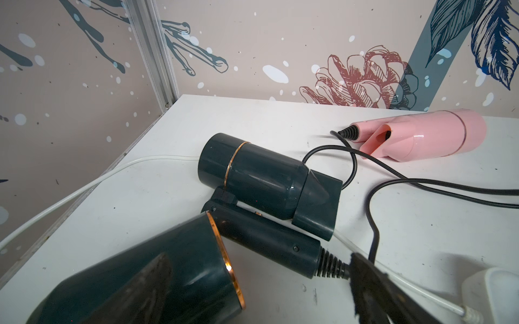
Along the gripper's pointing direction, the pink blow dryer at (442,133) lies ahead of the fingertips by 18 cm.
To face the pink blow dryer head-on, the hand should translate 25 cm right and 0 cm up.
